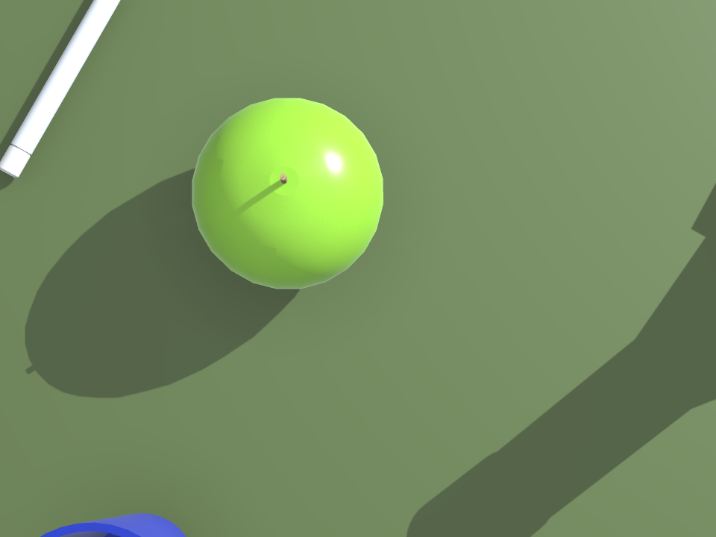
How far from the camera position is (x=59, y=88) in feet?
1.789

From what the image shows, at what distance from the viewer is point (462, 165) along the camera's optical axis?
555 millimetres

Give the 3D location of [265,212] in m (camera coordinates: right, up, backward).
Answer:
(-0.036, 0.022, -0.479)

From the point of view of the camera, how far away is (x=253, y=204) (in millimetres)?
479

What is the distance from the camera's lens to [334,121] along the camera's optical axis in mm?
494

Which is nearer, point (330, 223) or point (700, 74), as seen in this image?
point (330, 223)

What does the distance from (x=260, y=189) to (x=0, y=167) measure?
137 mm

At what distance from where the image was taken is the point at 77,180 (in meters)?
0.552

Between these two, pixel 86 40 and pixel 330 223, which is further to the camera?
pixel 86 40

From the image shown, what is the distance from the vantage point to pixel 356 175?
489mm

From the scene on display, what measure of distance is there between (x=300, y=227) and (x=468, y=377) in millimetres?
118

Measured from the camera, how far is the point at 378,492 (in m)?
0.543

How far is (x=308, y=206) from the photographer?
18.87 inches

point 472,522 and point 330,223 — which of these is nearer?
point 330,223

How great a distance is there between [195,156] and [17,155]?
0.078 meters

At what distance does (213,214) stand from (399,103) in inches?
4.55

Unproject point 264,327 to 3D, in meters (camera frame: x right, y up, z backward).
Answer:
(-0.042, -0.026, -0.548)

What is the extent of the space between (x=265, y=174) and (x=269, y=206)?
0.041 ft

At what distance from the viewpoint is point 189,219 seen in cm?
55.1

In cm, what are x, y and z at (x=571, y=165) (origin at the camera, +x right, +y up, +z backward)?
(9.7, 4.7, -55.6)

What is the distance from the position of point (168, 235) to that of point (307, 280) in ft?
0.276
